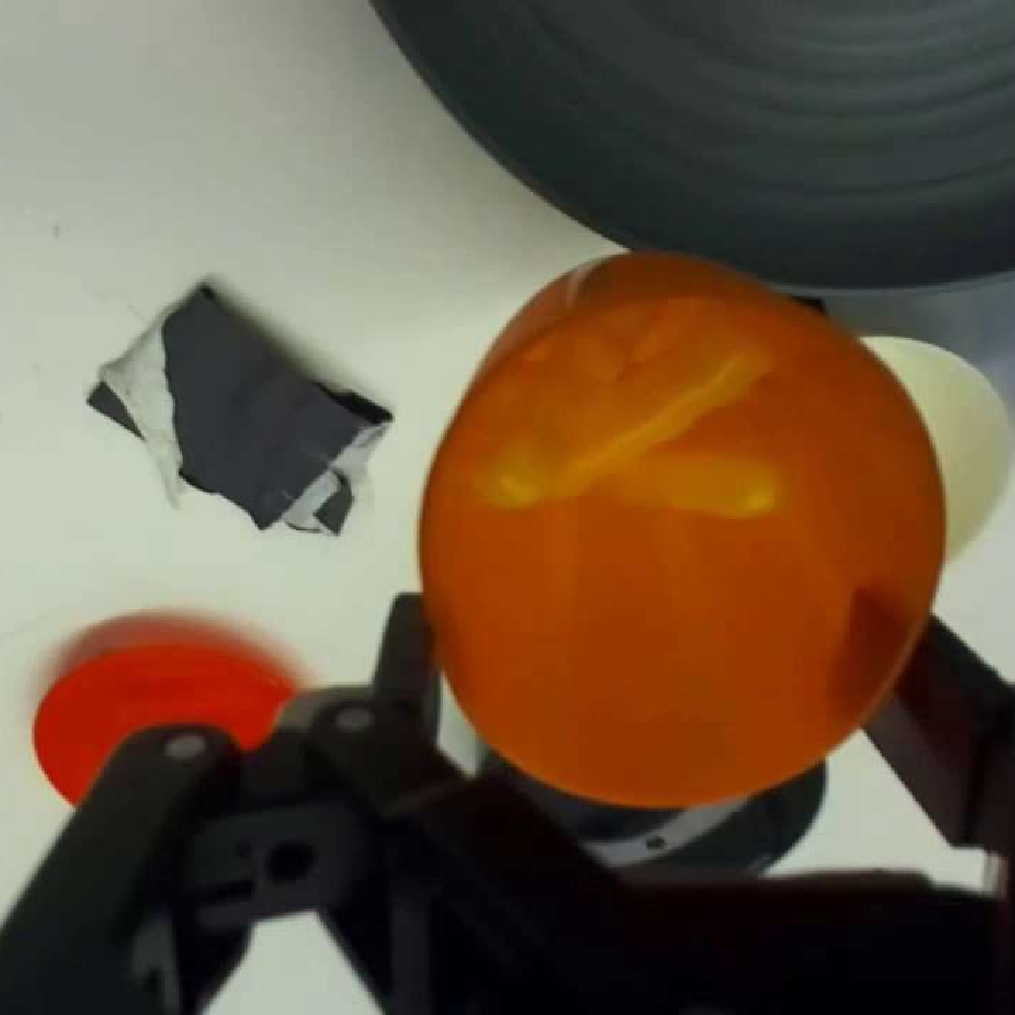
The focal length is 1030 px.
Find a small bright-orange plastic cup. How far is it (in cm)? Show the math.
Pixel: (684, 526)
Opposite edges: (448, 430), (905, 659)
Size in the image = √((905 − 448)² + (659 − 430)²) = 511 px
Physical size ≈ 7.1 cm
Distance from the camera = focal length × physical size / size in the image = 1030 × 7.1 / 511 = 14.3 cm
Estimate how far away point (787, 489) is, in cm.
14.6
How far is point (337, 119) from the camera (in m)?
0.244
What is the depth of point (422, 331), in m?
0.274
